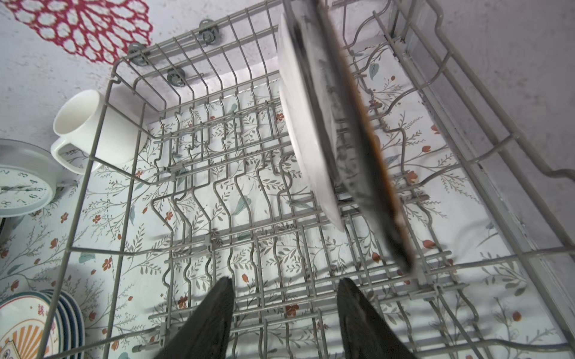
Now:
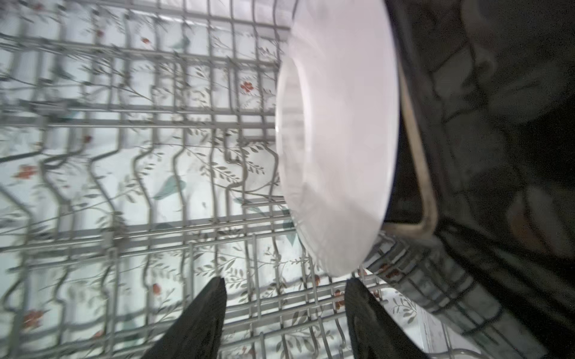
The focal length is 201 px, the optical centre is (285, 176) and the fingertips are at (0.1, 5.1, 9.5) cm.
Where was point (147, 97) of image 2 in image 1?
[221, 146]
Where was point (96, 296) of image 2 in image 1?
[205, 277]
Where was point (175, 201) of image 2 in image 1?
[245, 213]
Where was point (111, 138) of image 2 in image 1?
[205, 177]
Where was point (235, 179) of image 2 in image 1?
[283, 186]
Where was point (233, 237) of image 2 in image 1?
[286, 230]
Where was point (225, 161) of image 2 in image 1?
[274, 175]
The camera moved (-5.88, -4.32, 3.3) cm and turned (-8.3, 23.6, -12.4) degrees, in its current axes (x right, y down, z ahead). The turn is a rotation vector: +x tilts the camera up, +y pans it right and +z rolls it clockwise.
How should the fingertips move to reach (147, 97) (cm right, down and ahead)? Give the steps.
In image 1: (221, 146)
Lens distortion: small
With the camera's turn undone = (221, 146) rotated by (8.3, -23.6, 12.4) degrees = (119, 75)
Disparity in x = 119 - 147 = -28 px
Pixels from centre = 119 - 285 = -166 px
Depth = (focal length * move right - pixels from centre * move ahead) / disparity = (201 * (-5.88) - (-166) * 3.3) / (-28) = (-1181.88 - (-547.8)) / (-28) = -634.08 / (-28) = 22.6 cm
Right of the camera ≈ -15.5 cm
Down from the camera ≈ -8.2 cm
Offset = (right, down, depth) - fingertips = (-15.5, -8.2, 22.6) - (0.1, 5.1, 9.5) = (-15.6, -13.3, 13.1) cm
Between the fingers? no
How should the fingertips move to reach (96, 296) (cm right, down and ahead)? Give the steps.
In image 1: (205, 277)
Lens distortion: small
With the camera's turn undone = (205, 277) rotated by (8.3, -23.6, 12.4) degrees = (68, 235)
Disparity in y = 235 - 296 = -61 px
Pixels from centre = 235 - 176 = 59 px
Depth = (focal length * move down - pixels from centre * move ahead) / disparity = (201 * (-4.32) - 59 * 3.3) / (-61) = (-868.32 - 194.7) / (-61) = -1063.02 / (-61) = 17.4 cm
Right of the camera ≈ -16.3 cm
Down from the camera ≈ 9.8 cm
Offset = (right, down, depth) - fingertips = (-16.3, 9.8, 17.4) - (0.1, 5.1, 9.5) = (-16.4, 4.7, 7.9) cm
Between the fingers? no
